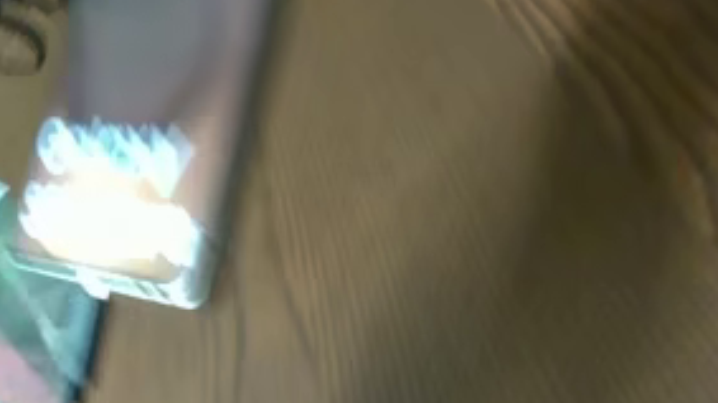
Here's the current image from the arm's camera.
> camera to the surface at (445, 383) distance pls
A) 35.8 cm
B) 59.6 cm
A
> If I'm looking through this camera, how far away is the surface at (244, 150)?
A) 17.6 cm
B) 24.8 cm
A
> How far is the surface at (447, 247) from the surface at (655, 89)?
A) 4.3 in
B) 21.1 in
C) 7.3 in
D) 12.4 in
A
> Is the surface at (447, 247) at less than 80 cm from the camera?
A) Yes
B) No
A
